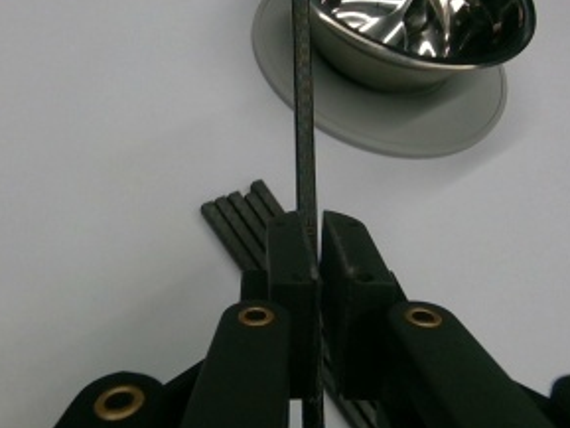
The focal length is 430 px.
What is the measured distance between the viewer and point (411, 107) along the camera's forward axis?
0.240 m

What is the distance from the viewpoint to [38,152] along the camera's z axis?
0.622 feet

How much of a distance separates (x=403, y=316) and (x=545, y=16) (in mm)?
347

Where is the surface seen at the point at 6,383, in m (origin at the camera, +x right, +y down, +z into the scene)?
(-0.097, 0.059, 0.145)

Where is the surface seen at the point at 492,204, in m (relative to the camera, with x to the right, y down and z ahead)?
(0.108, -0.005, 0.225)

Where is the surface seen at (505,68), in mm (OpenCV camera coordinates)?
(144, -96, 284)

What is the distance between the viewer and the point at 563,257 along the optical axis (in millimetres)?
217

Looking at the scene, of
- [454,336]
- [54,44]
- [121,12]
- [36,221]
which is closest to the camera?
[454,336]

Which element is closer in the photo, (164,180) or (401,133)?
(164,180)

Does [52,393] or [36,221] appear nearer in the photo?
[52,393]

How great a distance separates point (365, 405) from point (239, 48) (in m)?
0.196

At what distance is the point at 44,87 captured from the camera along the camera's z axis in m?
0.207

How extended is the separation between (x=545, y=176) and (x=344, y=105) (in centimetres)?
12.0

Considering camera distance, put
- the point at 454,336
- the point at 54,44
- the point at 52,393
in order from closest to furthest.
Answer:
1. the point at 454,336
2. the point at 52,393
3. the point at 54,44

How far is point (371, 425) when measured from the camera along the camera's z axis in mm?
159

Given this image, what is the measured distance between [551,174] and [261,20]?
18.9 cm

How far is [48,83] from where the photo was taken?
20.9 cm

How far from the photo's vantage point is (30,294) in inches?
6.31

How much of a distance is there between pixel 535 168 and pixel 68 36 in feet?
0.877

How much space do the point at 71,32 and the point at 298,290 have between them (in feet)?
0.728

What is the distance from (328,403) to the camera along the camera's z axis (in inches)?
6.42

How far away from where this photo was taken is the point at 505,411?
52 mm
